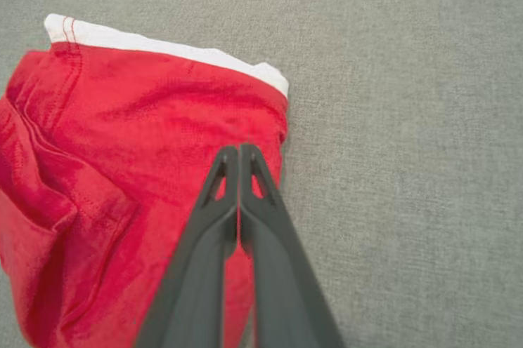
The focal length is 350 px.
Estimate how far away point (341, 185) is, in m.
0.20
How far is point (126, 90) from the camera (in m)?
0.19
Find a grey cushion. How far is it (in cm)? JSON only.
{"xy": [467, 44], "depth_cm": 22.0}
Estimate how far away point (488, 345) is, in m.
0.15
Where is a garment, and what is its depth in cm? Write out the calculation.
Position in the image: (105, 130)
Endpoints: (11, 285), (200, 49)
Size in the image = sqrt((200 - 11)^2 + (285 - 49)^2) = 302 px
True size: about 15.0 cm
Depth = focal length * true size / size in the image = 350 * 15.0 / 302 = 17.4 cm
